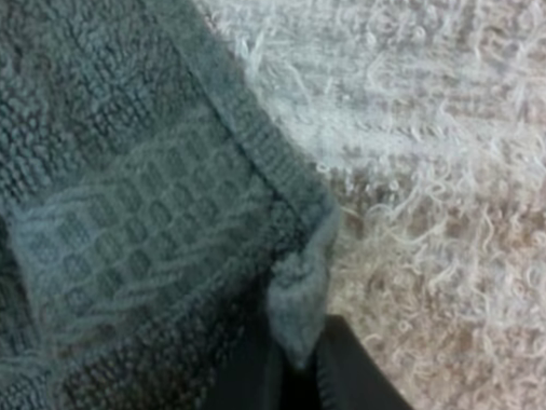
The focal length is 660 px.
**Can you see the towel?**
yes

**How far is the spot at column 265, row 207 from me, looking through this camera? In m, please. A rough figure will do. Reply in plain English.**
The image puts the spot at column 265, row 207 at a depth of 0.14 m.

